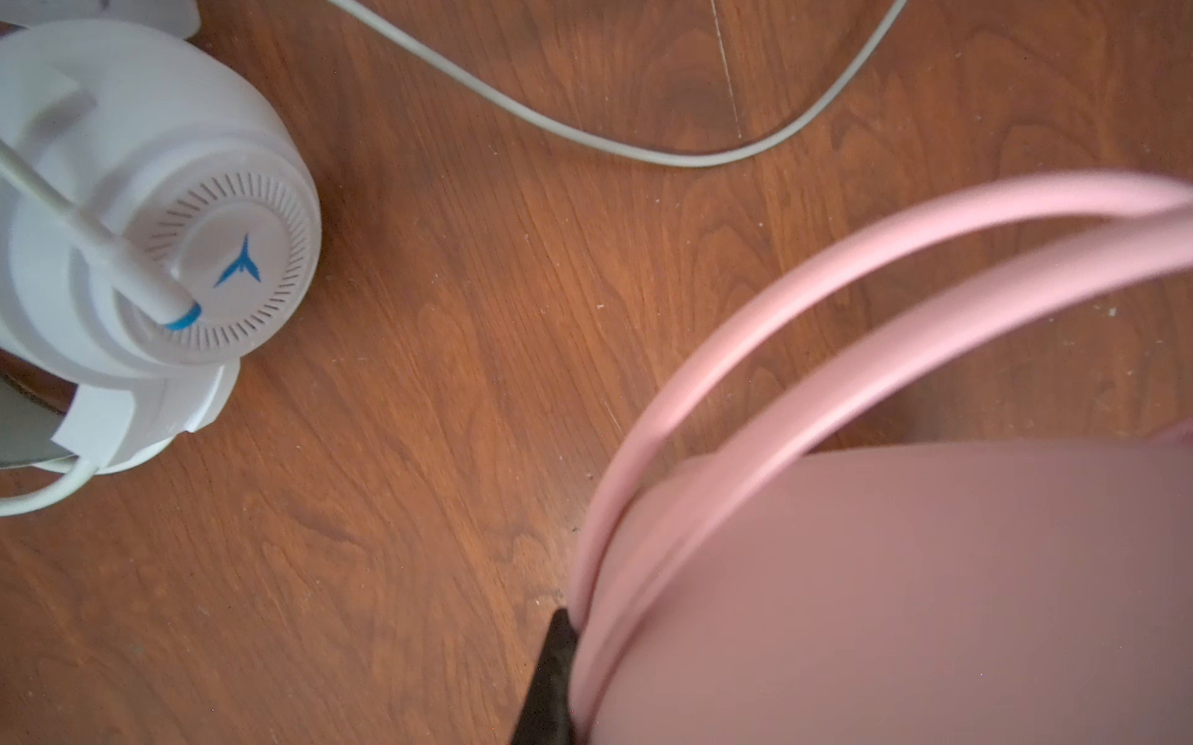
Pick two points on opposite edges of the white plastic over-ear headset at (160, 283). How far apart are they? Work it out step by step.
True span ≈ 13.1 cm
Opposite edges: (160, 32), (160, 447)
Span in pixels = 447 - 32 = 415 px
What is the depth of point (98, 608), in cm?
21.4
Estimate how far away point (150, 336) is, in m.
0.119
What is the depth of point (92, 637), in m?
0.217
